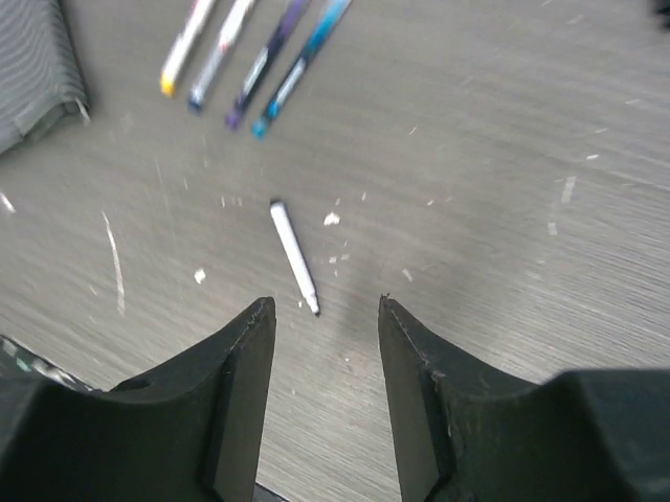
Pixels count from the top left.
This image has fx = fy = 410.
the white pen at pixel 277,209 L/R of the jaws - Left
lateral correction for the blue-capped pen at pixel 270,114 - Left
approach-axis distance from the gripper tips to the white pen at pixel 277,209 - 131 millimetres
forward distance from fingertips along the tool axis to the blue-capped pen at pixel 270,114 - 184 millimetres
